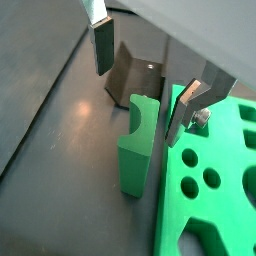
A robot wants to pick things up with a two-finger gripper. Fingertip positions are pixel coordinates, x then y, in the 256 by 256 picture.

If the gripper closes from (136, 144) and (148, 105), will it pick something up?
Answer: No

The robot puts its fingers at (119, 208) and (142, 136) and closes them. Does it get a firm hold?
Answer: No

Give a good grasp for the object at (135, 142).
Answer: [[114, 141], [165, 150]]

